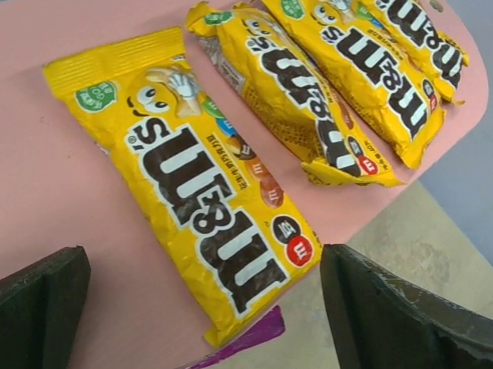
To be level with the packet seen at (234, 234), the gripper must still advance 1.2 cm.
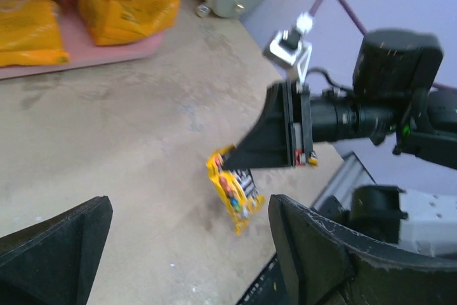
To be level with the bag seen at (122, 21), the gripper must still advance 30.1 cm.
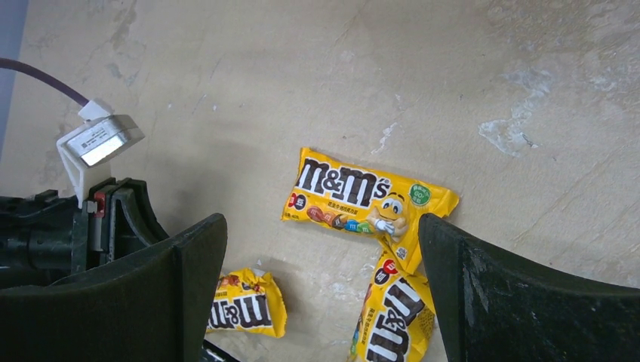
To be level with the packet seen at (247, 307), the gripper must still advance 0.8 cm.
